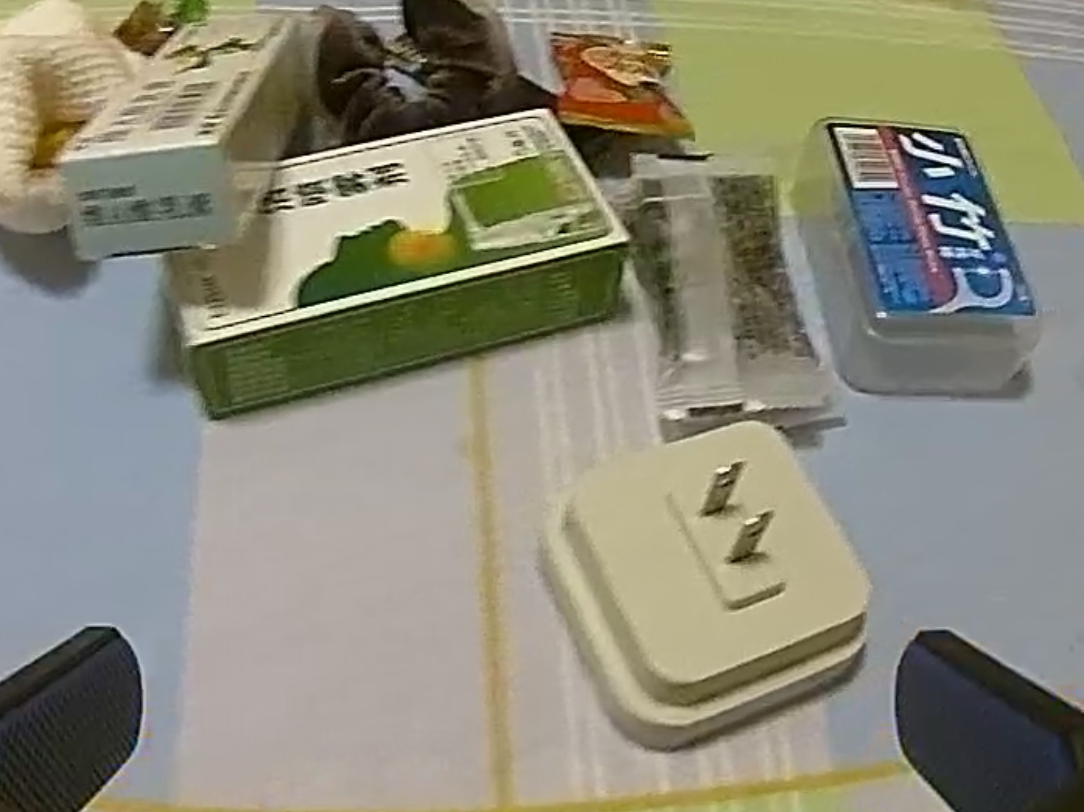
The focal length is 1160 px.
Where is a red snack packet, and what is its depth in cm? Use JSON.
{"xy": [615, 80], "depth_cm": 35.5}
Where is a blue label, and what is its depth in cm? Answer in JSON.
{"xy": [926, 257], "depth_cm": 30.7}
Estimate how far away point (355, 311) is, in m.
0.280
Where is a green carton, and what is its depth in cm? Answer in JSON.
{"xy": [388, 257], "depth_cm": 28.8}
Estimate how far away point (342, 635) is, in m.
0.258
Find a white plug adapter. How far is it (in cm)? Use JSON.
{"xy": [703, 598], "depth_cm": 24.1}
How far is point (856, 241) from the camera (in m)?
0.313
